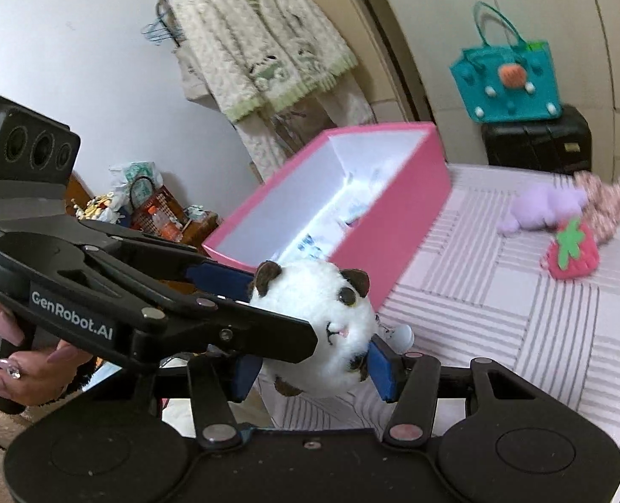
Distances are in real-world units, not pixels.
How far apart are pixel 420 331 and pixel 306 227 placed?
10.98 inches

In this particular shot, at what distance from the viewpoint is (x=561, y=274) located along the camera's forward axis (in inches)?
9.65

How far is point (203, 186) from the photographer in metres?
1.560

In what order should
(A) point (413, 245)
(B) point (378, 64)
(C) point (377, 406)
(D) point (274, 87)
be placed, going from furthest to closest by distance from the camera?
(B) point (378, 64), (D) point (274, 87), (A) point (413, 245), (C) point (377, 406)

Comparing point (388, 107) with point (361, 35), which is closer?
point (361, 35)

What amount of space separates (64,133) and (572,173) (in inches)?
42.70

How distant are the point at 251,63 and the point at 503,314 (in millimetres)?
1010

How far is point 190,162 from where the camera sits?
1484mm

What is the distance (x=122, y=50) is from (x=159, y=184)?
73.1 centimetres

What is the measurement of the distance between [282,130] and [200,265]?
1.529 meters

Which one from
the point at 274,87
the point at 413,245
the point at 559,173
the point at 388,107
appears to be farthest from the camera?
the point at 388,107

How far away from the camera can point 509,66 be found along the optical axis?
0.603 meters

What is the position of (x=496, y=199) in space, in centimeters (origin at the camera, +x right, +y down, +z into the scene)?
(25.8, -7.6, 38.2)

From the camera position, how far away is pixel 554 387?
190 mm

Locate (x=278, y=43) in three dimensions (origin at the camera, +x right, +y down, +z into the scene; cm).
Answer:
(-11.0, -73.4, 93.6)

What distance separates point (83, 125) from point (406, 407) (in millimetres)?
1577

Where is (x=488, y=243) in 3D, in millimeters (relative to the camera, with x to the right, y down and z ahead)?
(214, -13, 338)

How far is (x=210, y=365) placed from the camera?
0.097 m

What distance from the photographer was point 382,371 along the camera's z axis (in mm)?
113

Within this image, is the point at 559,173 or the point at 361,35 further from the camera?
the point at 361,35

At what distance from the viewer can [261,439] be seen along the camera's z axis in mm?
54

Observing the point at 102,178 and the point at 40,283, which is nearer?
the point at 40,283

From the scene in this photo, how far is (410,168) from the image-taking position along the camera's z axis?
1.115 ft
